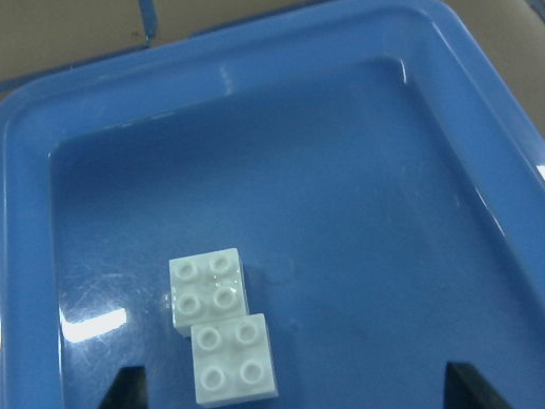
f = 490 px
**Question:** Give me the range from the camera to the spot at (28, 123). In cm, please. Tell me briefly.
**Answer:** Around 26.8 cm.

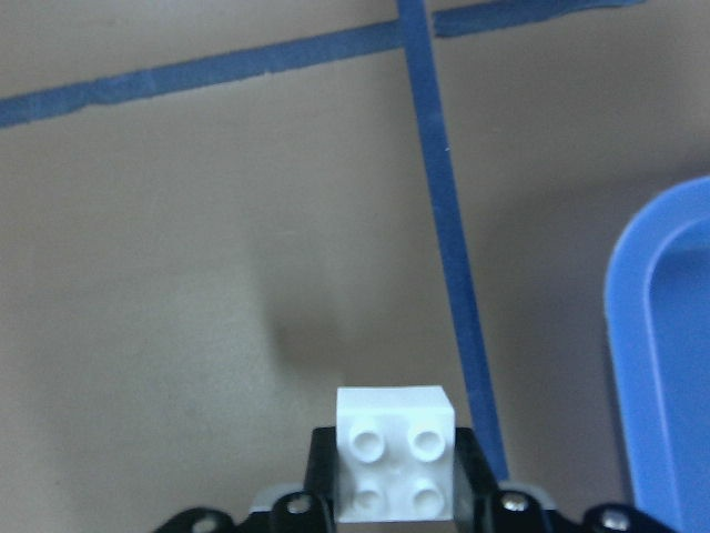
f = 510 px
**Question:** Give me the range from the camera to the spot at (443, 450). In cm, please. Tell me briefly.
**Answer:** Around 13.4 cm.

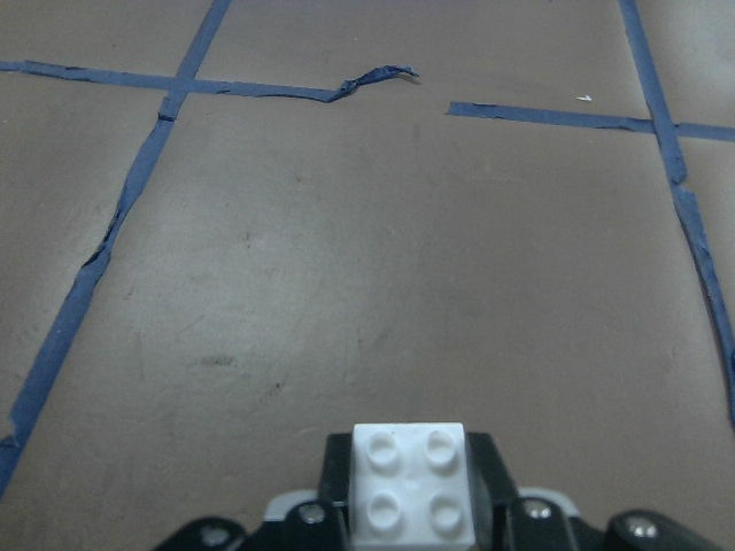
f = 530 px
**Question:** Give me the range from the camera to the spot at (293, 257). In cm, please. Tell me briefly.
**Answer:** Around 21.4 cm.

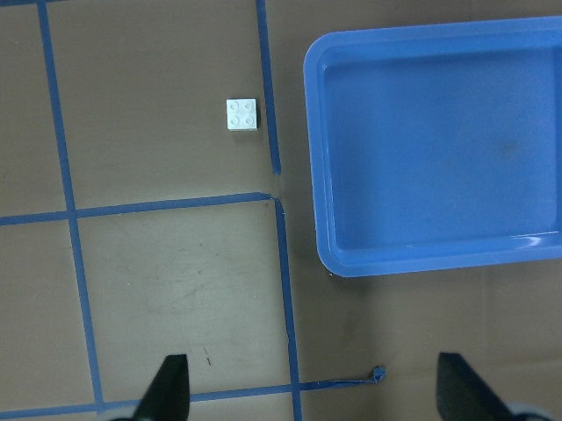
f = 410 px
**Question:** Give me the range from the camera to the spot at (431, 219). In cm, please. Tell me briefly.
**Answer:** Around 48.3 cm.

